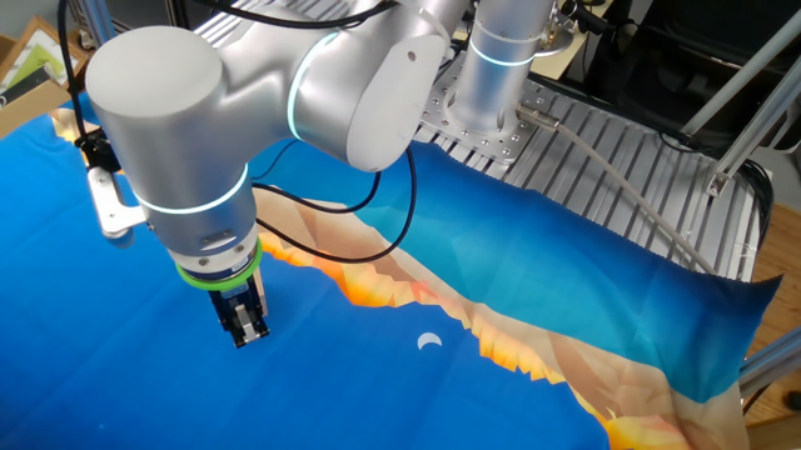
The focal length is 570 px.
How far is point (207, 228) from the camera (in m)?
0.50
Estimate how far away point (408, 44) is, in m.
0.45
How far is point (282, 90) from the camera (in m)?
0.45
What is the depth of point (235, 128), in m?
0.45
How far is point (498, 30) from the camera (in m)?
0.97
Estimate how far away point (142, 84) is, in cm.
37.2
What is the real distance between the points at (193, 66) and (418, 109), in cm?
18.3
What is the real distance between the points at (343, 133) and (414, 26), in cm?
10.0
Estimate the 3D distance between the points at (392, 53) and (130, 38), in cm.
18.5
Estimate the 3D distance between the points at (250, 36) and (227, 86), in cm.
5.4
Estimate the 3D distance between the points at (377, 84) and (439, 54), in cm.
7.1
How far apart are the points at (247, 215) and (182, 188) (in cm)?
9.0
